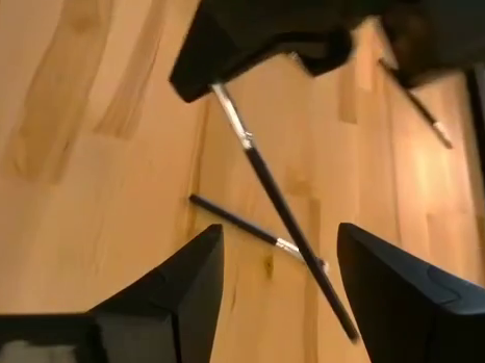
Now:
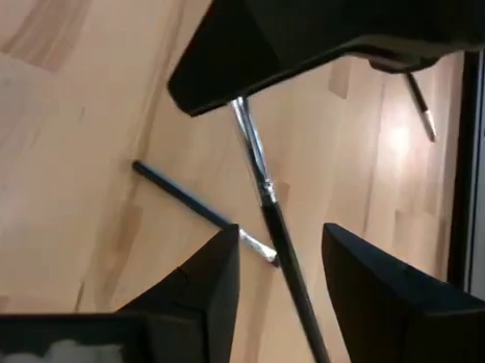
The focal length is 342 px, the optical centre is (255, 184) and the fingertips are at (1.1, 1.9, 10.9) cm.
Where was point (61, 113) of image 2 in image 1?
[136, 168]
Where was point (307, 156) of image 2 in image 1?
[331, 176]
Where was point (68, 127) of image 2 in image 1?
[141, 177]
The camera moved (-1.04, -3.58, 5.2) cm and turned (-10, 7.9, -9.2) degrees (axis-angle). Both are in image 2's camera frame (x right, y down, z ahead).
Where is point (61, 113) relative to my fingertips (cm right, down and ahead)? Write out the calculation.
Match in image 1: (136, 168)
Lens distortion: small
With the camera's turn undone = (136, 168) rotated by (10, -7.9, 9.2) degrees = (85, 79)
Disparity in y = 79 − 113 = -34 px
Pixels from centre = 79 − 184 = -105 px
Depth = (focal length × move down − pixels from centre × move ahead) ÷ disparity = (342 × (-3.58) − (-105) × 5.2) ÷ (-34) = (-1224.36 − (-546)) ÷ (-34) = -678.36 ÷ (-34) = 20.0 cm
Right of the camera = (x − centre x) × depth ÷ focal length = (61 − 255) × 20.0 ÷ 342 = -11.3 cm
Down from the camera = (y − centre y) × depth ÷ focal length = (113 − 184) × 20.0 ÷ 342 = -4.2 cm
Offset = (right, down, depth) − fingertips = (-11.3, -4.2, 20.0) − (1.1, 1.9, 10.9) = (-12.4, -6.1, 9.1) cm
Between the fingers? no
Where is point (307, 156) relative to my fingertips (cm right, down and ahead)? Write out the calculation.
Match in image 1: (331, 176)
Lens distortion: small
With the camera's turn undone = (331, 176) rotated by (10, -7.9, 9.2) degrees = (289, 125)
Disparity in y = 125 − 156 = -31 px
Pixels from centre = 125 − 184 = -59 px
Depth = (focal length × move down − pixels from centre × move ahead) ÷ disparity = (342 × (-3.58) − (-59) × 5.2) ÷ (-31) = (-1224.36 − (-306.8)) ÷ (-31) = -917.56 ÷ (-31) = 29.6 cm
Right of the camera = (x − centre x) × depth ÷ focal length = (307 − 255) × 29.6 ÷ 342 = 4.5 cm
Down from the camera = (y − centre y) × depth ÷ focal length = (156 − 184) × 29.6 ÷ 342 = -2.4 cm
Offset = (right, down, depth) − fingertips = (4.5, -2.4, 29.6) − (1.1, 1.9, 10.9) = (3.4, -4.3, 18.7) cm
Between the fingers? no
